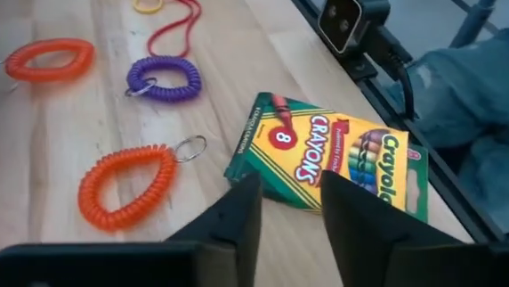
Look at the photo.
- Suppose the image is mirrored across its vertical midline. Is the purple coil @ (168, 94) then right or left of centre?
- right
- After rotating the image 180 degrees, does the red crayon @ (279, 101) appear to the left of the purple coil @ (168, 94)?
- yes
